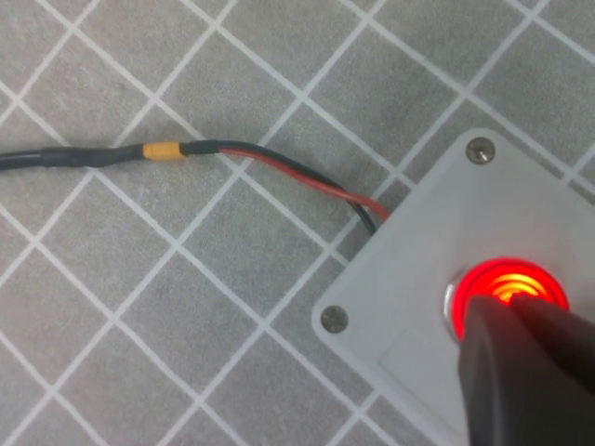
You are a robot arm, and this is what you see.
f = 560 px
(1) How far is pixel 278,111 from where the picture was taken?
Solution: Pixel 278,111 sits about 236 millimetres away.
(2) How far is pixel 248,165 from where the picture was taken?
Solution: Pixel 248,165 sits about 235 millimetres away.
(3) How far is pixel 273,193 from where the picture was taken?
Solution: Pixel 273,193 sits about 232 millimetres away.
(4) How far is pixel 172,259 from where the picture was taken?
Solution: Pixel 172,259 sits about 238 millimetres away.
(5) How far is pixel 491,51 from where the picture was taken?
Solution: Pixel 491,51 sits about 223 millimetres away.
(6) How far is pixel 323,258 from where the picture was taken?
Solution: Pixel 323,258 sits about 225 millimetres away.
